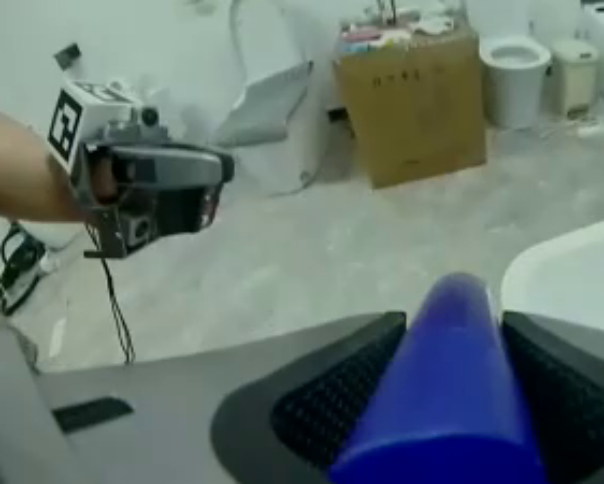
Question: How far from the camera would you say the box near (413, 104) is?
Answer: The camera sees the box near (413, 104) at a depth of 113.0 centimetres.

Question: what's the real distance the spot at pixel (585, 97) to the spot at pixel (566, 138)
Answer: The distance separating the spot at pixel (585, 97) and the spot at pixel (566, 138) is roughly 27.0 centimetres.

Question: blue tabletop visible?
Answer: no

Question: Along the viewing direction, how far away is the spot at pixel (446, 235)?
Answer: The distance from the camera to the spot at pixel (446, 235) is 116.2 centimetres.

